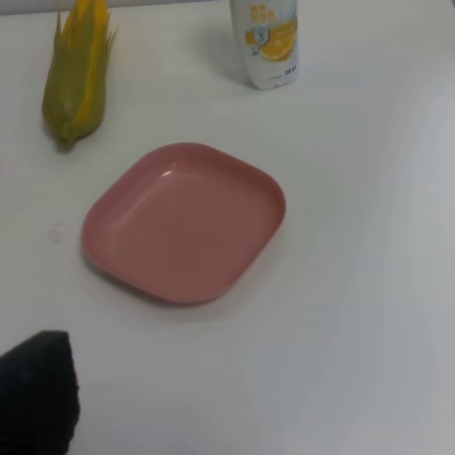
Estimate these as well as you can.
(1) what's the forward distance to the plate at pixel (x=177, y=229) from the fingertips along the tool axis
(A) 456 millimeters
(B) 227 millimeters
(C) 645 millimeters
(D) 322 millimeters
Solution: D
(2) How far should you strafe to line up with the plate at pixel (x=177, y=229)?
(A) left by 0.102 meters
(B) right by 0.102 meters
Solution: A
